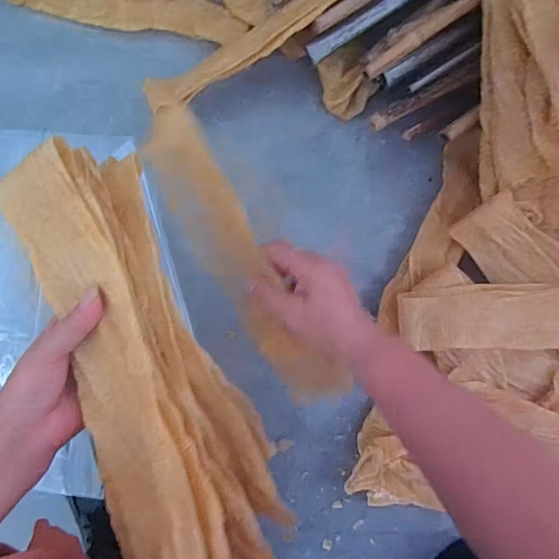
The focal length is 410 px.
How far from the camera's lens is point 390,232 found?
1.838ft

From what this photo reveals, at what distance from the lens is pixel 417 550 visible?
1.871 ft

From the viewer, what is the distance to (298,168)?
0.551m

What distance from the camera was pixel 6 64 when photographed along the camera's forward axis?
46.9cm

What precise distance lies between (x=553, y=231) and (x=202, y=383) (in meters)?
0.423

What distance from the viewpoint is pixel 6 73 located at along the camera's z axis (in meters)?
0.471

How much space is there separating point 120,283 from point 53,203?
3.06 inches

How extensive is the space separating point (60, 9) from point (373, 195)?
1.483 ft

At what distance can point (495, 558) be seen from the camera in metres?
0.293

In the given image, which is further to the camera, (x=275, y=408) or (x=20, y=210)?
(x=275, y=408)

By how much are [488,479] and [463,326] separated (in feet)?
0.729

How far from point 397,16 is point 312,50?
0.325ft

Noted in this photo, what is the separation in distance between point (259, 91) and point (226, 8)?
0.098m

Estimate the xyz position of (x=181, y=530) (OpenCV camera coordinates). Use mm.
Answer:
(-62, 155, 244)

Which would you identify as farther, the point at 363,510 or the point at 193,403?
the point at 363,510

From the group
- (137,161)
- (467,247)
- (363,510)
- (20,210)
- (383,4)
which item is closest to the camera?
(20,210)

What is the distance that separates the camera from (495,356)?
1.712 feet

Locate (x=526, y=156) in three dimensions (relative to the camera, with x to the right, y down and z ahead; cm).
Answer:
(24.1, -12.3, 45.9)

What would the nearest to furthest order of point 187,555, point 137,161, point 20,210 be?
point 187,555
point 20,210
point 137,161

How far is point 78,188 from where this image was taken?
0.894 feet

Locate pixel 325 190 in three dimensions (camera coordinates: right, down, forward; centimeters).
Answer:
(5.5, -11.6, 56.0)

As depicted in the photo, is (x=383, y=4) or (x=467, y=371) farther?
(x=467, y=371)

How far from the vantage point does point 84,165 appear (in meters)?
0.299
